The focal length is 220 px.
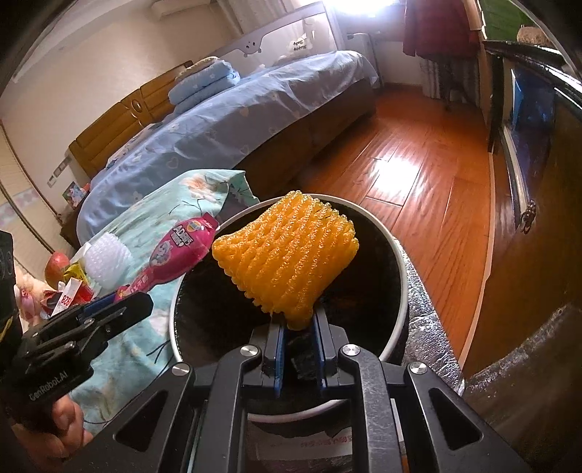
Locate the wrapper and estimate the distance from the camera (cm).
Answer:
(178,247), 13.4 cm

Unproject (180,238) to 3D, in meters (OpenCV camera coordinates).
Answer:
(-0.078, -0.008, 0.138)

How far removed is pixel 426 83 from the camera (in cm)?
129.0

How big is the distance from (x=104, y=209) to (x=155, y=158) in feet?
0.685

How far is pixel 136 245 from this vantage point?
24.7cm

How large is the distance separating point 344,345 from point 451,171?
3.525 feet

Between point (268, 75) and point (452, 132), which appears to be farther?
point (452, 132)

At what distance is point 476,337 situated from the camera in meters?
0.300

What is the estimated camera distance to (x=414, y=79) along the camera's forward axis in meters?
1.439

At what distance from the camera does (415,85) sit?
58.46 inches

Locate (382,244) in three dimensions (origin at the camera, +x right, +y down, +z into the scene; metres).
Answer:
(0.070, -0.004, 0.168)

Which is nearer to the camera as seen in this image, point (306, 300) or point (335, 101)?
point (306, 300)

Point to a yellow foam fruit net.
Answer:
(287, 251)

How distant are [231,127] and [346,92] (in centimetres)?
78.0

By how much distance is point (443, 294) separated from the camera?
1.724 ft

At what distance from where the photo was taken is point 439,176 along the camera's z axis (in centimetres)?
80.1

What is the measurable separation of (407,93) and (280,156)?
1623 millimetres

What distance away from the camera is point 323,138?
1.041 metres
